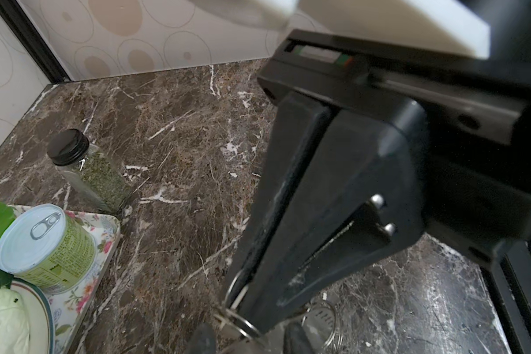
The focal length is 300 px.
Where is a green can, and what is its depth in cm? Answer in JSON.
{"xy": [46, 247], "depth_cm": 30.2}
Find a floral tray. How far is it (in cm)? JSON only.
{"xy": [70, 303], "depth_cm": 32.8}
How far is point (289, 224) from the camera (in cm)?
9.8
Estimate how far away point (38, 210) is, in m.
0.333
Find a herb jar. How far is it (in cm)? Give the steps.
Location: (88, 168)
Endpoints: (52, 139), (125, 200)
Size in pixels = sqrt((125 - 52)**2 + (200 - 139)**2) = 95 px
True size ~ 11.0 cm
Depth = focal length * true size / size in pixels = 300 * 11.0 / 95 = 34.7 cm
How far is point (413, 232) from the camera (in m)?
0.117
